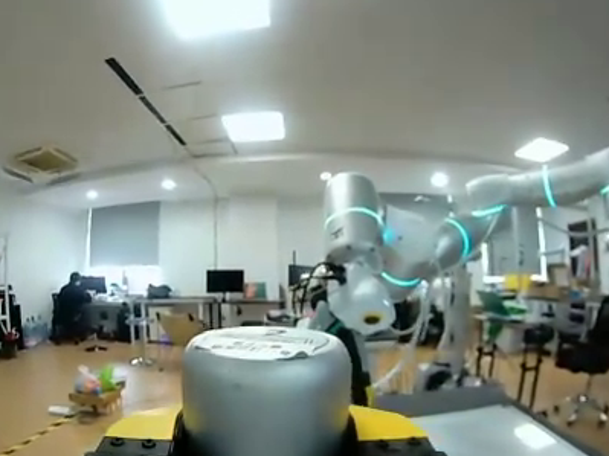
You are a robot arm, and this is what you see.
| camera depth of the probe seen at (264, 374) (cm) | 6.8 |
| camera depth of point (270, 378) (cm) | 6.8 |
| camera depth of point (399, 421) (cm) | 8.2 |
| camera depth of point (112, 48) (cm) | 169.5 |
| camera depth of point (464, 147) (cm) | 366.6 |
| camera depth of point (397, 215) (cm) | 54.9 |
